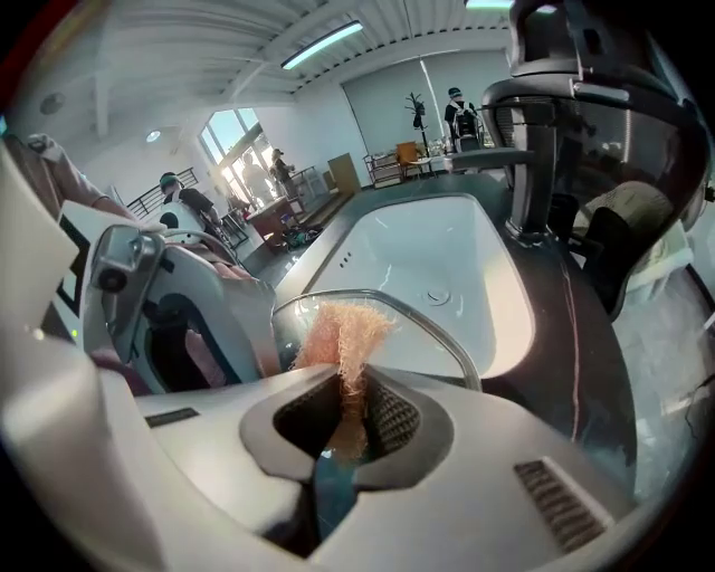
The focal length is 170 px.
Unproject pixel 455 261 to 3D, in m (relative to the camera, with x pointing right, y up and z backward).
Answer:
(0.230, 0.047, -0.362)

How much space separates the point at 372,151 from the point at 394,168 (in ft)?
2.184

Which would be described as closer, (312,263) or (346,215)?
(312,263)

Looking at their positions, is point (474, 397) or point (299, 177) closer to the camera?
point (474, 397)

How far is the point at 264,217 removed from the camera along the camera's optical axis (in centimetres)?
232.6

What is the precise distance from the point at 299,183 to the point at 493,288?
4616mm

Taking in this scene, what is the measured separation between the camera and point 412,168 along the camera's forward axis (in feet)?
10.298

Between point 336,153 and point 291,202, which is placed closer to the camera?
point 291,202

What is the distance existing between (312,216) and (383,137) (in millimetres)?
2361

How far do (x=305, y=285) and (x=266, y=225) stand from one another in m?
2.685

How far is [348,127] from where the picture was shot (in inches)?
117.85

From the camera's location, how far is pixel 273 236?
2.566 metres

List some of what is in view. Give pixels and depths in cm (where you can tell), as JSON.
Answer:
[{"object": "white sink basin", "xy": [447, 268], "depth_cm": 37.0}, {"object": "fluffy peach scrubbing cloth", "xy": [342, 334]}, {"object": "dark tap", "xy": [540, 168]}]

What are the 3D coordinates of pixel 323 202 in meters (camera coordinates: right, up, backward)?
(-0.757, 1.770, -3.526)

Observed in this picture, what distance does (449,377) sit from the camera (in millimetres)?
112

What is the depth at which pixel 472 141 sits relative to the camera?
197.3 centimetres

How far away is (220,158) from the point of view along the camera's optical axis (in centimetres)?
373.1

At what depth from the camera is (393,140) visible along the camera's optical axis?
9.687ft
